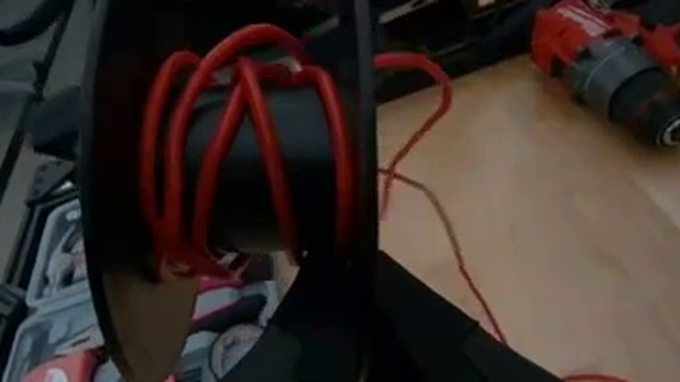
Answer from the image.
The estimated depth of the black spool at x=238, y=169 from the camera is 10.8 centimetres.
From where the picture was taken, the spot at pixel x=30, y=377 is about 40.4 centimetres away.
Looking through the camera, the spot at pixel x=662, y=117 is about 40.6 centimetres away.
